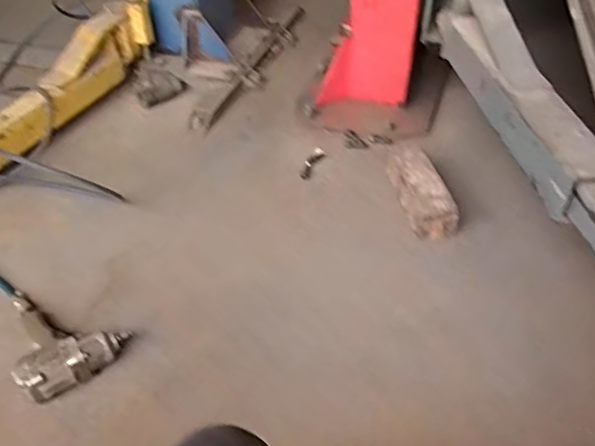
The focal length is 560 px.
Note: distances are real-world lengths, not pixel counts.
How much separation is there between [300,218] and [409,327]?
0.365m

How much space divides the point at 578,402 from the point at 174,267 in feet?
2.583

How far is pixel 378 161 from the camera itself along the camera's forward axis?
1419 millimetres

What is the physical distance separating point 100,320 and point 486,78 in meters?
0.916

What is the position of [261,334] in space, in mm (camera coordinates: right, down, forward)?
(-66, 203, 1019)

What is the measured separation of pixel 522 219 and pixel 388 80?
0.544 meters

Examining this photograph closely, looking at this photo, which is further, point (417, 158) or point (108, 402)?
point (417, 158)

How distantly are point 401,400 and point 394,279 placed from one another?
0.901 ft

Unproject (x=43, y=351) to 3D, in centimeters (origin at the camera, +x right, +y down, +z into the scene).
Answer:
(-43.3, 21.9, 96.0)

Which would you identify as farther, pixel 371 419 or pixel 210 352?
pixel 210 352

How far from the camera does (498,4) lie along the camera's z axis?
1.219 meters

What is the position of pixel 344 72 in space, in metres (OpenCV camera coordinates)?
(0.130, -0.417, 1.536)

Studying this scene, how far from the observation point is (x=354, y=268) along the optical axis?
114.4cm

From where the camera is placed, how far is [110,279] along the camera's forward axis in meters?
1.170

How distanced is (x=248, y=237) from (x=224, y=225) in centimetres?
6.8

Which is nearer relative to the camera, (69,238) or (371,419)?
(371,419)

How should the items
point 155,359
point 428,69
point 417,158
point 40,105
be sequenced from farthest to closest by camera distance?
point 428,69
point 40,105
point 417,158
point 155,359

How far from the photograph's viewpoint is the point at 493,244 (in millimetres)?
1216

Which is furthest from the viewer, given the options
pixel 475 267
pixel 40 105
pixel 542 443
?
pixel 40 105

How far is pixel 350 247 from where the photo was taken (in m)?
1.192

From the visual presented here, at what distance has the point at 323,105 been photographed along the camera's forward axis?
1.559 meters

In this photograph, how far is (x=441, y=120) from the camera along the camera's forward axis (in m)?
1.534

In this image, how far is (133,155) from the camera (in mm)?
1447
